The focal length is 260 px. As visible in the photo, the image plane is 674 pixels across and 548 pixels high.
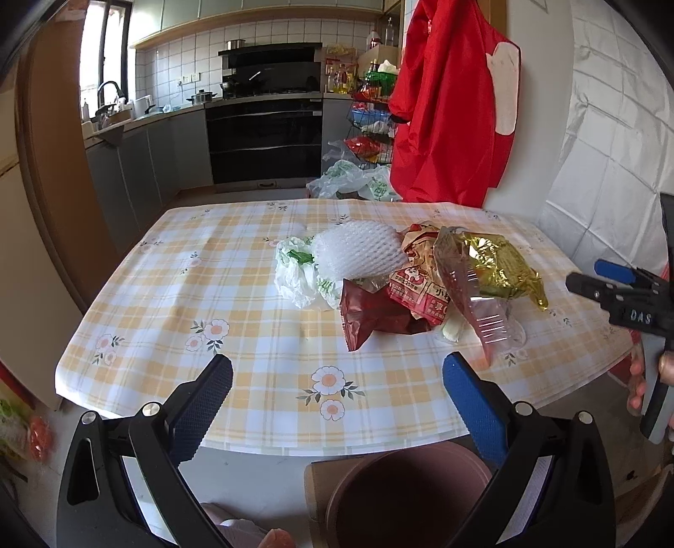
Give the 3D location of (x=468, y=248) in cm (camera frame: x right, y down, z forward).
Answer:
(16.5, -3.9, 28.9)

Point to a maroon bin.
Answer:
(405, 493)

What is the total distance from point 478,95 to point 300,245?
0.606m

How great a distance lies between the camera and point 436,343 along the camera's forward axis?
13.16 inches

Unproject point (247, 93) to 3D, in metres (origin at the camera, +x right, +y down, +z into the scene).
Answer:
(-0.709, -1.501, 1.597)

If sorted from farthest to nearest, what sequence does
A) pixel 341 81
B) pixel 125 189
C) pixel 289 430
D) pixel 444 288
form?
pixel 341 81 > pixel 125 189 > pixel 444 288 > pixel 289 430

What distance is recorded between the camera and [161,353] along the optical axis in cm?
29.2

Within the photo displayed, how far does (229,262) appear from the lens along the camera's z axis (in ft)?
1.486

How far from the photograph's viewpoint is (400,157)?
858mm

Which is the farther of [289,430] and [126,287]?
[126,287]

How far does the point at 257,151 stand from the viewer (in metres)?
1.790

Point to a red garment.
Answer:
[451,106]

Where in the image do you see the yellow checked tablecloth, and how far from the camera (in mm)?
(236, 321), 350 mm

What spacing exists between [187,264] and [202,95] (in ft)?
7.242

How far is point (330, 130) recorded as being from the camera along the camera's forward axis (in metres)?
1.720

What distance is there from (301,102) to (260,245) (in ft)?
5.391

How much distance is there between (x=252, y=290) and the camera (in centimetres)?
40.0

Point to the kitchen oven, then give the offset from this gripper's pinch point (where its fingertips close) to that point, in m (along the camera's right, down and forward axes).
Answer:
(266, 139), offset (-0.532, -1.114, 1.605)

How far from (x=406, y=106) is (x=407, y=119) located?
4.2 centimetres

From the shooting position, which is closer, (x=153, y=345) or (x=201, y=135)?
(x=153, y=345)

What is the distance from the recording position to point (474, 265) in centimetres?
27.4
